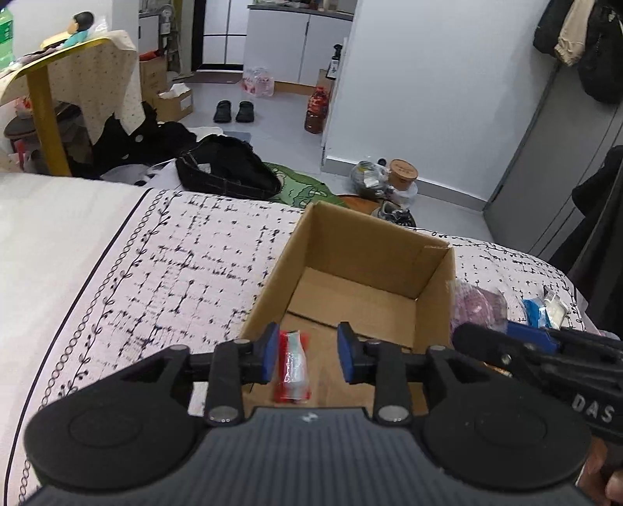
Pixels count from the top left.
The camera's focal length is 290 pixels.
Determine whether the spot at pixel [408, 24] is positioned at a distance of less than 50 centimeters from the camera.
No.
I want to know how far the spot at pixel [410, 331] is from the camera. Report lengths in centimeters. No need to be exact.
32 centimeters.
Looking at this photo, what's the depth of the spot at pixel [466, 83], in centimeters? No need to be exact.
98 centimeters.
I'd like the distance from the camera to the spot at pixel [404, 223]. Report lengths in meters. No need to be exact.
1.06 meters.
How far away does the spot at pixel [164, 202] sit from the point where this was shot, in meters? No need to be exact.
0.41 meters.
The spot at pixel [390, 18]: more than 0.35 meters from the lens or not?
Yes.
